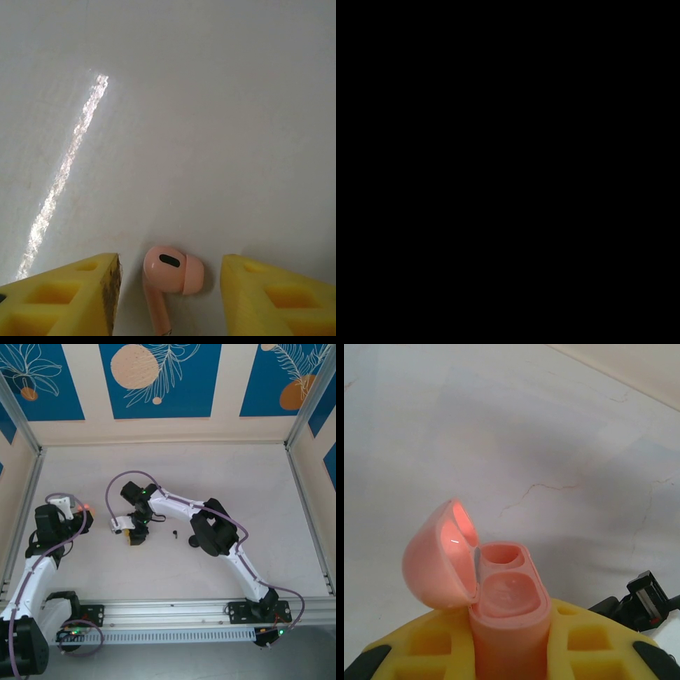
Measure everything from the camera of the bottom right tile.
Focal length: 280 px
point x=597, y=367 observed depth (millimeters)	539
depth of the salmon-pink charging case located at x=508, y=621 (millimeters)	64
farther from viewpoint point x=347, y=597 vs point x=538, y=438	point x=538, y=438
viewer distance to point x=477, y=480 (millimeters)	281
viewer distance to point x=640, y=581 (millimeters)	202
which farther point x=566, y=439 or point x=376, y=370	point x=566, y=439
